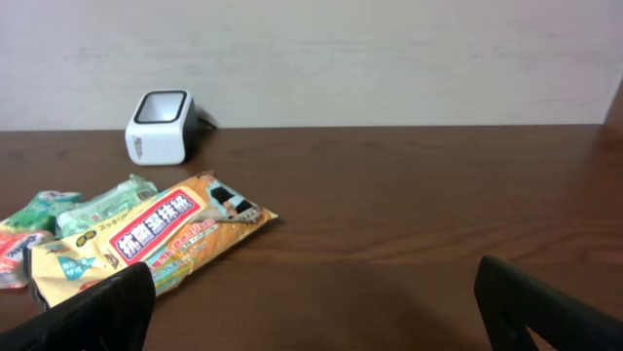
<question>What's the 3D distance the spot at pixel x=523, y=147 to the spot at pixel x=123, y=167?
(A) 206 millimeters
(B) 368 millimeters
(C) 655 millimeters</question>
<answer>(C) 655 millimeters</answer>
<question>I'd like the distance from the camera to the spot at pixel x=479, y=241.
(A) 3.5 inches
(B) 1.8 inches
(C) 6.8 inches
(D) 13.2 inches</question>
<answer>(D) 13.2 inches</answer>
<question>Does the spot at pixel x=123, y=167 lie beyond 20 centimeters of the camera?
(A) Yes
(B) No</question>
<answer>(A) Yes</answer>
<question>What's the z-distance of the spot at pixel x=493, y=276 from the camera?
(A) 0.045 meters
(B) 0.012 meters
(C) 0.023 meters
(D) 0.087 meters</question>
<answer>(D) 0.087 meters</answer>
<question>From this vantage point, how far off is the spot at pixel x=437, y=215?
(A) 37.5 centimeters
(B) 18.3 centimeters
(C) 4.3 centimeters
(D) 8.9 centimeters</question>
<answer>(A) 37.5 centimeters</answer>
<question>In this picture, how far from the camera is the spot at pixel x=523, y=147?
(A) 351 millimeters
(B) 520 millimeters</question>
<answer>(B) 520 millimeters</answer>
